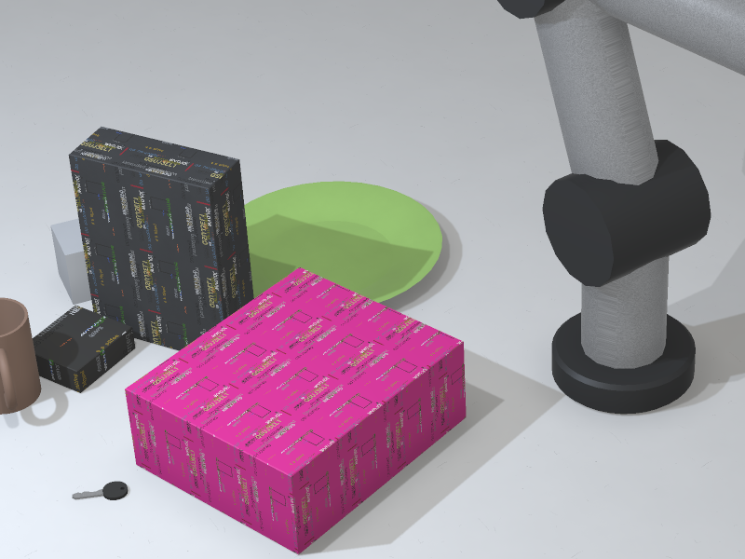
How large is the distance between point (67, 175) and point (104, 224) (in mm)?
351

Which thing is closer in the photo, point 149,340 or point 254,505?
point 254,505

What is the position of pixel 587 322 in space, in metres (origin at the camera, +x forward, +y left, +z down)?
(2.007, -0.204, 0.041)

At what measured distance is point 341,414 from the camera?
1.884 m

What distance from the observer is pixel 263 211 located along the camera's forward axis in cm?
230.1

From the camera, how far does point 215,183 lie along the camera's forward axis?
199.1 centimetres

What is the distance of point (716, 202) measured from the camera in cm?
229.7

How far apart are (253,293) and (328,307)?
0.582 ft

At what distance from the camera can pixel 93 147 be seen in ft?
6.738

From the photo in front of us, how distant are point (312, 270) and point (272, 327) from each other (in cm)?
23.6

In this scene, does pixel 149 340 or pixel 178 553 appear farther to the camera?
pixel 149 340

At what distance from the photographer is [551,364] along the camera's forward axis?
6.776 feet

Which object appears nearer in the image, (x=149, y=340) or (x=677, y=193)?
(x=677, y=193)

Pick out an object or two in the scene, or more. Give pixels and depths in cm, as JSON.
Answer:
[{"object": "box", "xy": [81, 347], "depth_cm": 209.2}, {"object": "key", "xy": [106, 492], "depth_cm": 195.0}]

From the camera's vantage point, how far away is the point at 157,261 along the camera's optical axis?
2.069 metres

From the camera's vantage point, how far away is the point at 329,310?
2013mm

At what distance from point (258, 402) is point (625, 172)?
391 mm

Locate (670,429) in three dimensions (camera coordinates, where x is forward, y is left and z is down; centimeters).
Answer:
(198.6, -28.1, 14.2)
